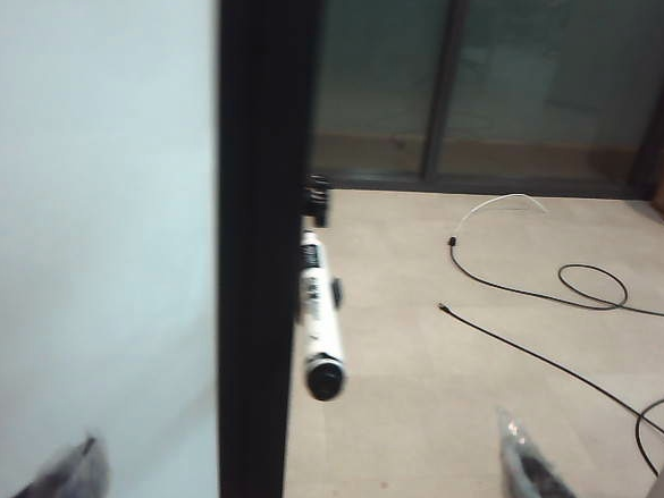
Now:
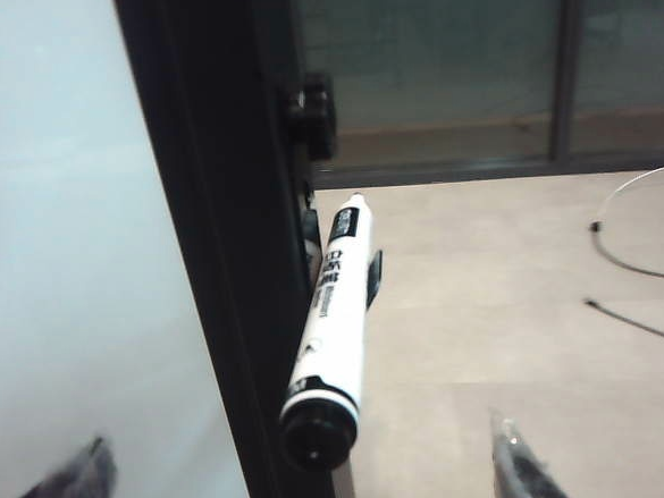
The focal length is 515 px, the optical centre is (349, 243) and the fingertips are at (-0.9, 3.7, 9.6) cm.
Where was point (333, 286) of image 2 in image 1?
[318, 301]
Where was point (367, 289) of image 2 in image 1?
[333, 302]
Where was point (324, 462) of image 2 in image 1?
[329, 396]
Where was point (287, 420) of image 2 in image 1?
[312, 374]
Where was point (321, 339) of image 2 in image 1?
[319, 333]
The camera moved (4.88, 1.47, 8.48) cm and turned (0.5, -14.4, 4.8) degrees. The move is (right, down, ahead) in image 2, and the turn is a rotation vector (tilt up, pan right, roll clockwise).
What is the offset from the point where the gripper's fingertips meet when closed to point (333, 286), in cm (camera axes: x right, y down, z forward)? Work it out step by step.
In image 1: (318, 301)
Lens distortion: small
With the camera's turn undone = (318, 301) rotated by (-0.5, 14.4, -4.8) degrees = (454, 304)
Parallax in x = 454 - 333 = 121 px
Pixels from centre = 454 - 349 = 105 px
Depth = (focal length * move right - pixels from centre * move ahead) / parallax = (515 * 4.88 - 105 * 8.48) / 121 = (2513.2 - 890.4) / 121 = 1622.8 / 121 = 13.4 cm
Right of the camera = (x - centre x) * depth / focal length = (333 - 349) * 13.4 / 515 = -0.4 cm
Down from the camera = (y - centre y) * depth / focal length = (286 - 243) * 13.4 / 515 = 1.1 cm
Offset = (right, down, depth) - fingertips = (-0.4, 1.1, 13.4) - (-0.9, 3.7, 9.6) = (0.5, -2.6, 3.8) cm
Would closing now pinch that exact spot? no
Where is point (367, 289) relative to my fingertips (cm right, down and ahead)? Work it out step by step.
In image 1: (333, 302)
Lens distortion: small
With the camera's turn undone = (333, 302) rotated by (-0.5, 14.4, -4.8) degrees = (470, 304)
Parallax in x = 470 - 367 = 103 px
Pixels from centre = 470 - 349 = 121 px
Depth = (focal length * move right - pixels from centre * move ahead) / parallax = (515 * 4.88 - 121 * 8.48) / 103 = (2513.2 - 1026.08) / 103 = 1487.12 / 103 = 14.4 cm
Right of the camera = (x - centre x) * depth / focal length = (367 - 349) * 14.4 / 515 = 0.5 cm
Down from the camera = (y - centre y) * depth / focal length = (289 - 243) * 14.4 / 515 = 1.3 cm
Offset = (right, down, depth) - fingertips = (0.5, 1.3, 14.4) - (-0.9, 3.7, 9.6) = (1.4, -2.4, 4.8) cm
Would closing now pinch that exact spot? no
